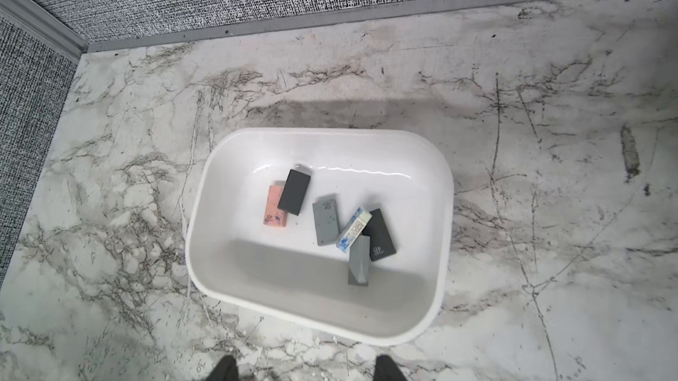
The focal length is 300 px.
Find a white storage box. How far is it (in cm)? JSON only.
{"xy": [446, 225], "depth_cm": 22.5}
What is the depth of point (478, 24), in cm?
31.6
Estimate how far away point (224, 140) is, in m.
0.322
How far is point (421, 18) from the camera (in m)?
0.342
